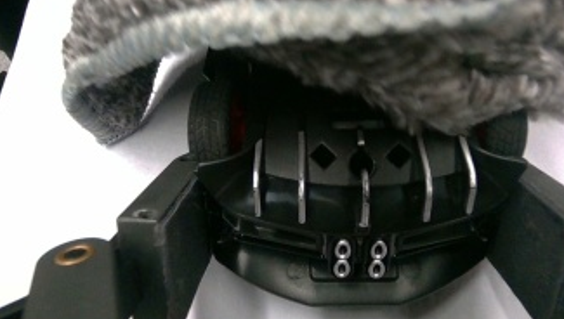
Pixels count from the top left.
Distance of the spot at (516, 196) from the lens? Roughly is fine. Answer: Depth: 6 cm.
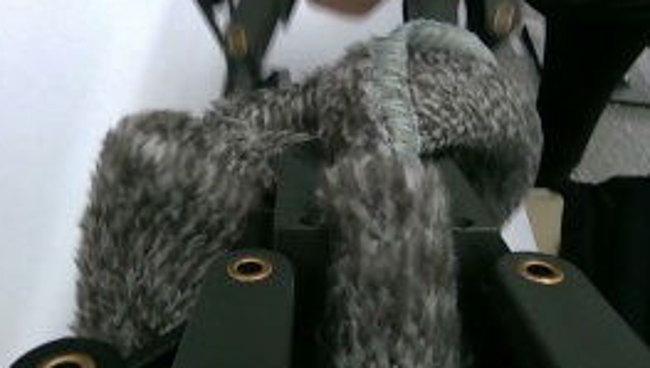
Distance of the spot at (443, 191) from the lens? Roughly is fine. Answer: Depth: 8 cm.
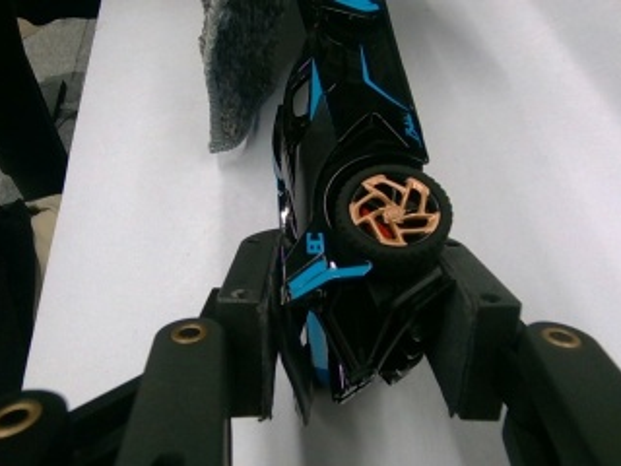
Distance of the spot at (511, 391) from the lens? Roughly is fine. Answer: Depth: 7 cm.
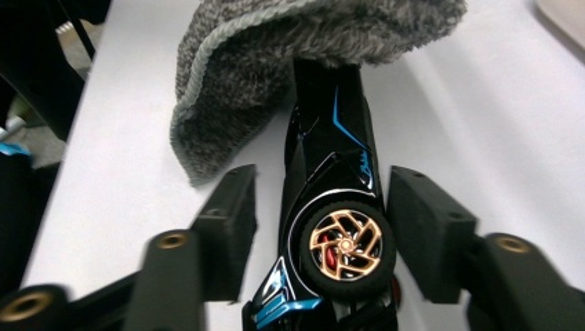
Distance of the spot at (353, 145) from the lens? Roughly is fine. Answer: Depth: 10 cm.
